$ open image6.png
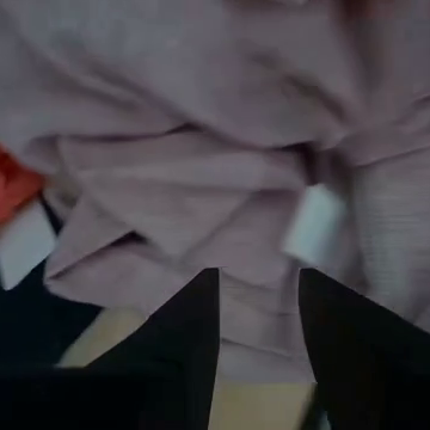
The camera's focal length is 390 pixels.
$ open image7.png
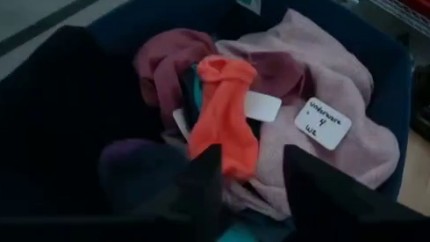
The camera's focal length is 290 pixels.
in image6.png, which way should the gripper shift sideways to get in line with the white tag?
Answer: Left
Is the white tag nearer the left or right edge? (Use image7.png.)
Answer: Right
